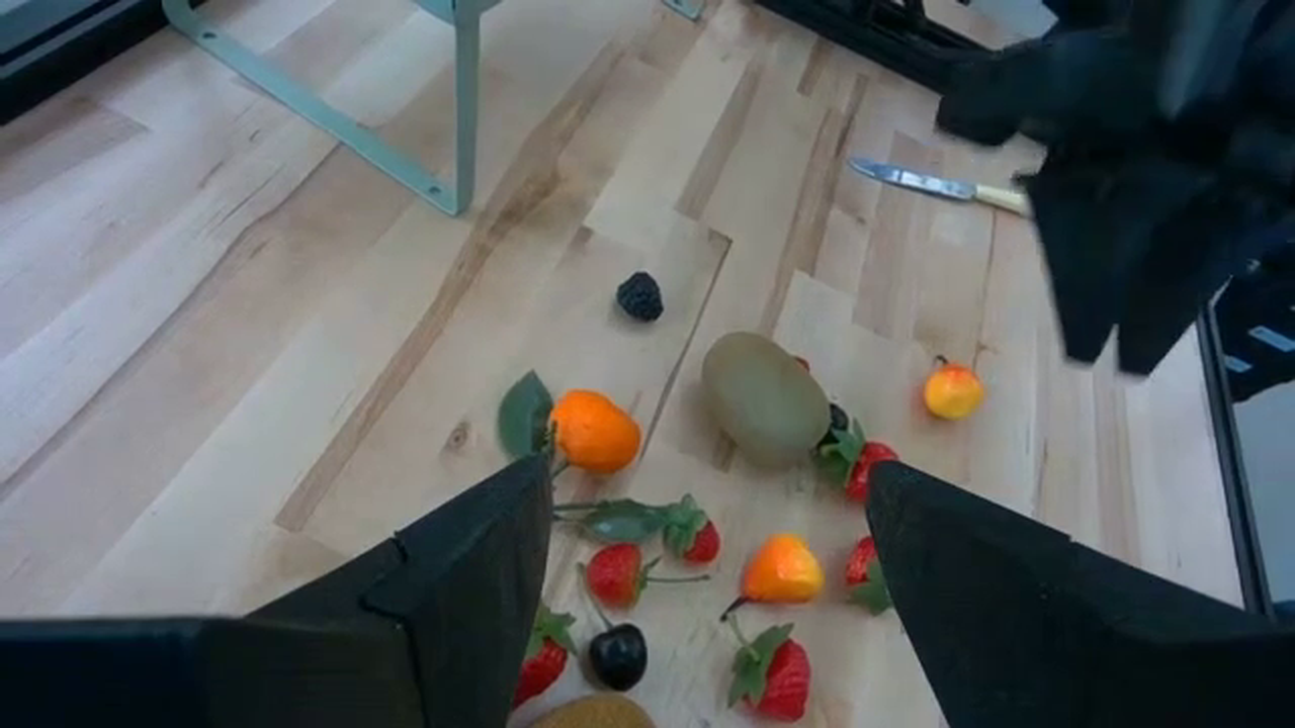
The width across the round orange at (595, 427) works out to 1.6 inches.
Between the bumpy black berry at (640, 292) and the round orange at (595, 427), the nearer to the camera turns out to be the round orange.
